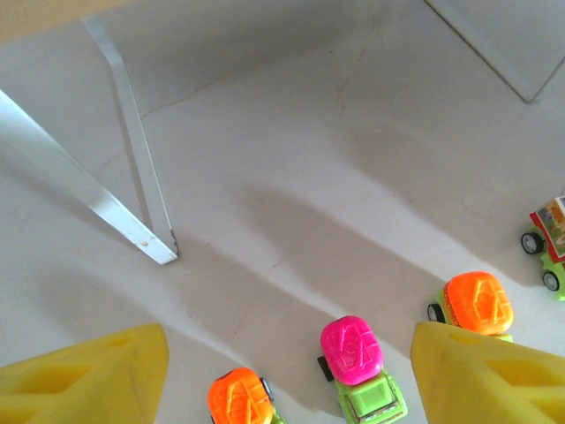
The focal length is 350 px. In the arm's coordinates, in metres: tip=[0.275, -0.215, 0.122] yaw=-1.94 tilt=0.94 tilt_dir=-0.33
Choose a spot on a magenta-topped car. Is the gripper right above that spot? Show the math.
Magenta-topped car: pixel (357, 366)
Where the gripper would land: (299, 369)
Offset right in the image ≈ 0.027 m
Offset up in the image ≈ -0.001 m
Image right, in the arm's axes = (cos(yaw), sin(yaw)) = (cos(-1.94), sin(-1.94)) = (-0.361, -0.933)
Image up, in the arm's axes = (-sin(yaw), cos(yaw)) = (0.933, -0.361)
Move = offset right · image right + offset up · image up = 0.027 · (-0.361, -0.933) + (-0.001) · (0.933, -0.361) = (-0.011, -0.025) m
Goal = tip + move = (0.275, -0.215) + (-0.011, -0.025) = (0.264, -0.240) m
Length of the move = √((-0.011)² + (-0.025)²) = 0.027 m
Lined up (within 0.02 m)? 0.027 ≥ 0.02, so no
